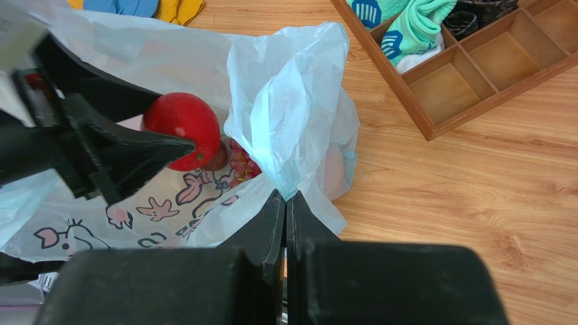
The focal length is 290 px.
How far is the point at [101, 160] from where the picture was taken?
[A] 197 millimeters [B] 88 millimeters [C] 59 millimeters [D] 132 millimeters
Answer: A
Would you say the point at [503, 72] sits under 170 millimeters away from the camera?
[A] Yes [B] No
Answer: B
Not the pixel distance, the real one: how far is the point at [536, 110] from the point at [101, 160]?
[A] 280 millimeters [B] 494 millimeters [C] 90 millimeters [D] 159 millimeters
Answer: B
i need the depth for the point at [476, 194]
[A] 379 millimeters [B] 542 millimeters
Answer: A
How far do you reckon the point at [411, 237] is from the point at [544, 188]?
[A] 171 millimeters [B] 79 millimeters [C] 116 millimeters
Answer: A
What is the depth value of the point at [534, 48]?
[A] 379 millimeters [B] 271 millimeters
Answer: A
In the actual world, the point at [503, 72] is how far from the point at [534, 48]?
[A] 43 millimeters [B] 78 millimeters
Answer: A
